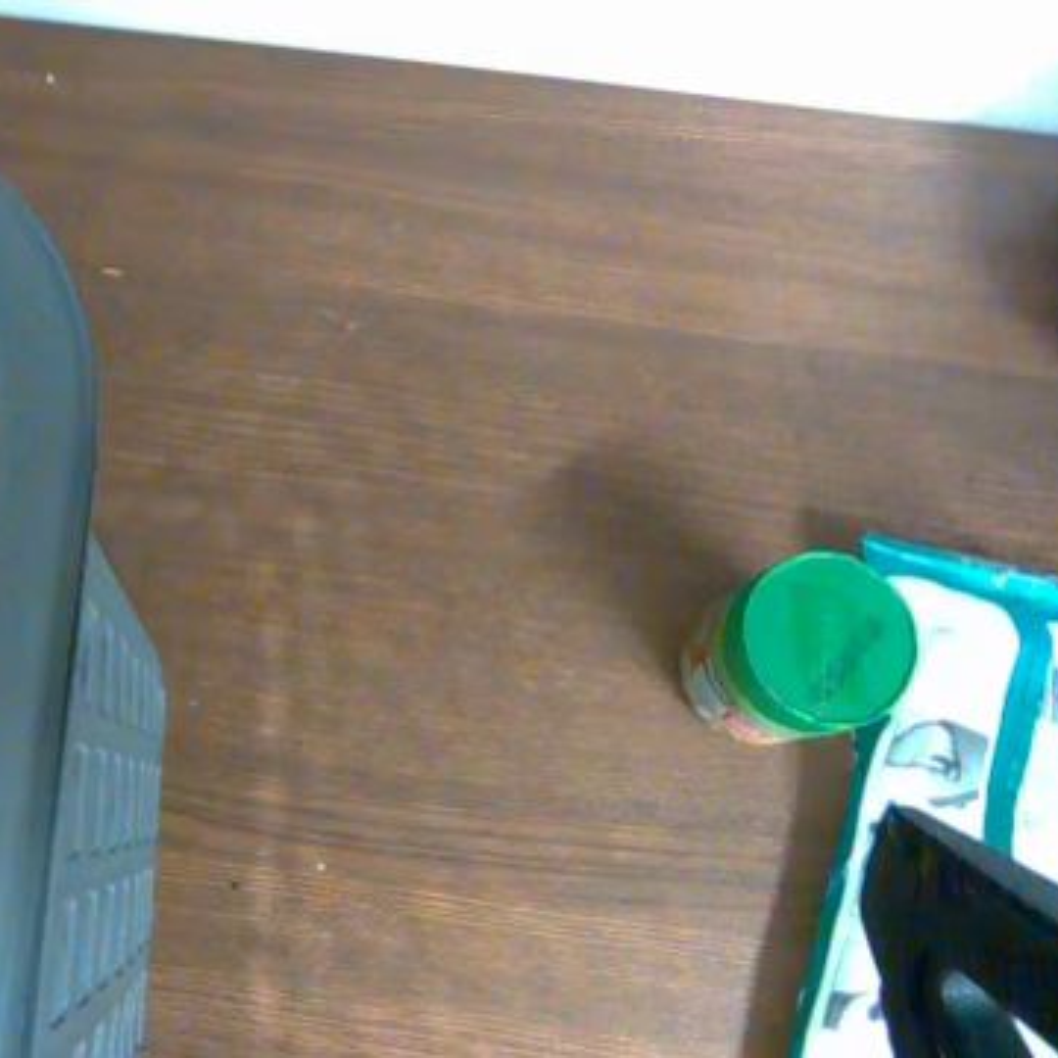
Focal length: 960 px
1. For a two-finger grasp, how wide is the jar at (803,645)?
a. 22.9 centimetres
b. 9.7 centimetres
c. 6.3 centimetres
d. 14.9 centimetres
c.
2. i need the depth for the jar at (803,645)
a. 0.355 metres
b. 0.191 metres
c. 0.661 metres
a.
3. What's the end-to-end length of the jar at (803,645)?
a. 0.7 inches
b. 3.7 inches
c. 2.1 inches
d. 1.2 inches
b.
